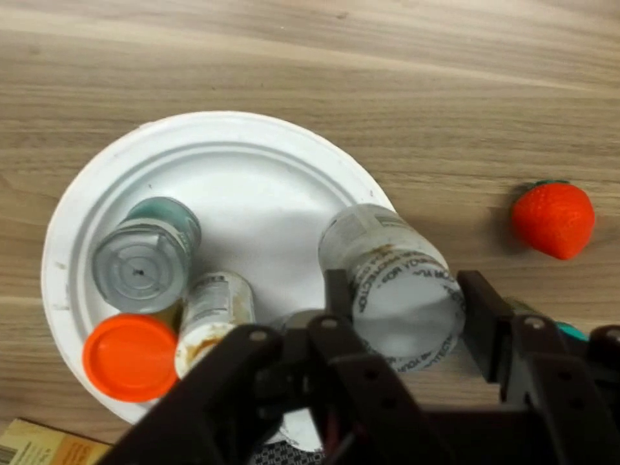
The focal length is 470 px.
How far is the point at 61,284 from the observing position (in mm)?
274

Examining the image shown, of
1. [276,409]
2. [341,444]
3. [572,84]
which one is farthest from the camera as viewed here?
[572,84]

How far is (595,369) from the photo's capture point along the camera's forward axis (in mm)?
115

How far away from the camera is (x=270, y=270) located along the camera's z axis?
30.2 centimetres

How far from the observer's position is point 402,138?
0.286 metres

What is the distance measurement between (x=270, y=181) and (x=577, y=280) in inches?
8.74

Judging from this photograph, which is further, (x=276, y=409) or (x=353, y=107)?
(x=353, y=107)

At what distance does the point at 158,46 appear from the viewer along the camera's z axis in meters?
0.261

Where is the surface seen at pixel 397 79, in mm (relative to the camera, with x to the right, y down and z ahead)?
(51, -90, 276)

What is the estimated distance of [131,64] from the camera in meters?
0.262

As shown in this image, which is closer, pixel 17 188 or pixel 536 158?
pixel 17 188

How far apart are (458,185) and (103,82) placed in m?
0.216

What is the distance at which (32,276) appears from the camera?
0.954 ft

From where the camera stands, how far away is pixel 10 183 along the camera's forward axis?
0.899 ft

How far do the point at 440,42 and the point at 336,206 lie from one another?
112 mm

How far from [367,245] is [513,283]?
19.5 centimetres

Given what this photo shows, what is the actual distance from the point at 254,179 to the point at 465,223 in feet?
0.454

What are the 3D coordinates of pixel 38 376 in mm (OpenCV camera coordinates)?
(-176, 93, 310)

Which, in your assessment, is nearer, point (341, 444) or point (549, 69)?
point (341, 444)

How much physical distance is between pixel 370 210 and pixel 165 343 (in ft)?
0.428

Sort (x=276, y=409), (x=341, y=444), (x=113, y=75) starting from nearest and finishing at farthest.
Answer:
1. (x=341, y=444)
2. (x=276, y=409)
3. (x=113, y=75)

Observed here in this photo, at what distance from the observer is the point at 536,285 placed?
323 mm

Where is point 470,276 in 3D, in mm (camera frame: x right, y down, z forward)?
(54, 15, 158)
